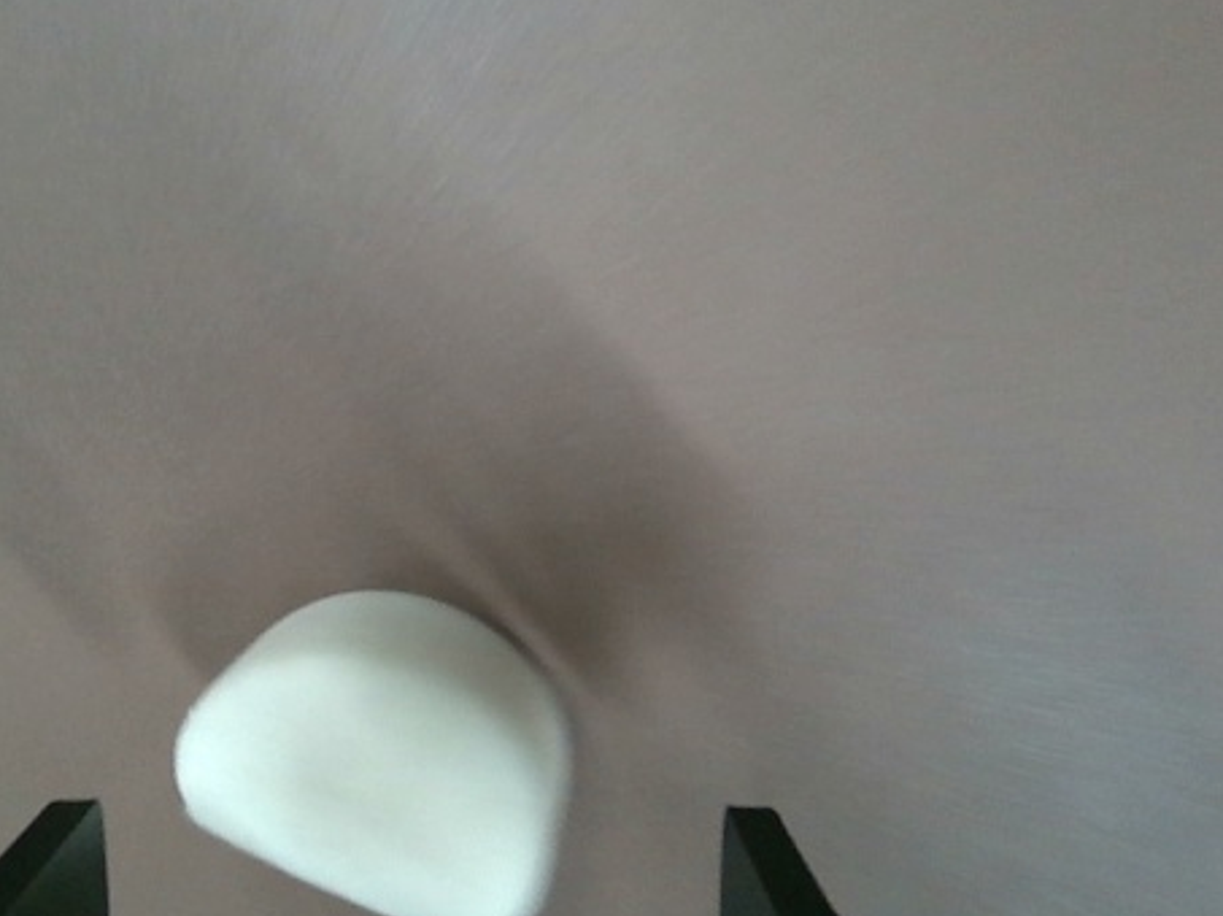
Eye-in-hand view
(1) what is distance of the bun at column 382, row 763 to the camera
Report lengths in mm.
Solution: 157
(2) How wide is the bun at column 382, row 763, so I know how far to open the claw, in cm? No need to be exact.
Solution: 6
